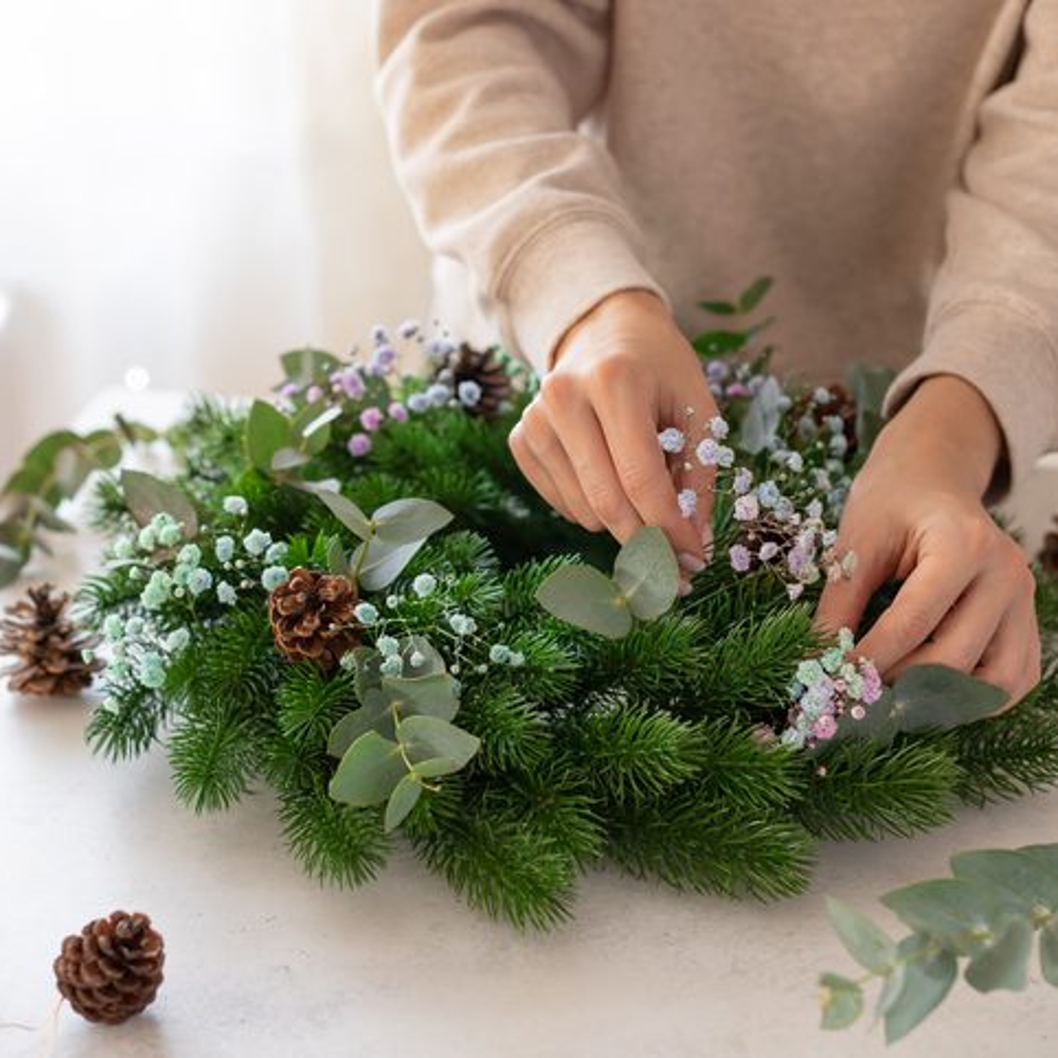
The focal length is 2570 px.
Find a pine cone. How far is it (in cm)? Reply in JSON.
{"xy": [110, 966], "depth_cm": 95.1}
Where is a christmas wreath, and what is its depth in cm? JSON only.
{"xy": [516, 635], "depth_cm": 105.5}
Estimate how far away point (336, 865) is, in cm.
101.4
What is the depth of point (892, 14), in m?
1.363
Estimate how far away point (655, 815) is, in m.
1.031
